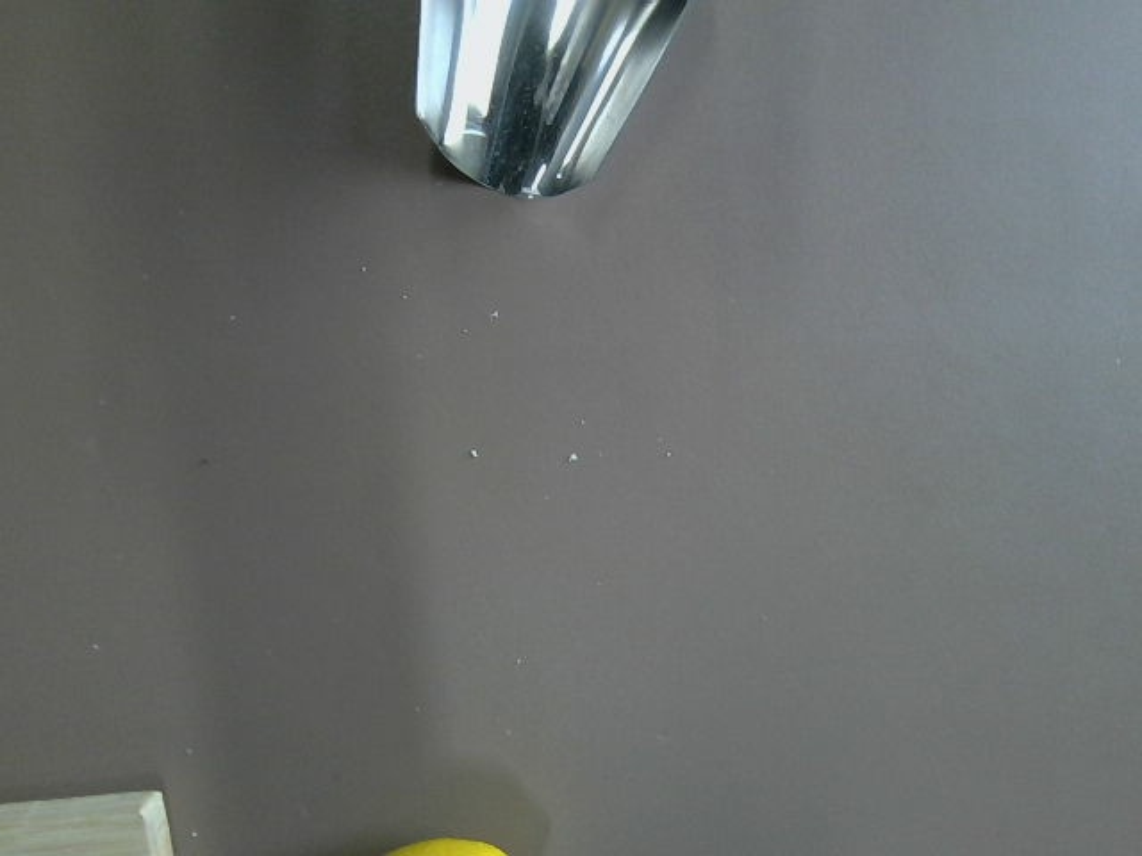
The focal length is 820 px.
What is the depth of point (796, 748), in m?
0.35
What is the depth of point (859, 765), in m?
0.35
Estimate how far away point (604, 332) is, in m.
0.33
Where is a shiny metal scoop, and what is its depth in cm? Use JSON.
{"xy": [529, 84], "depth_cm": 30.6}
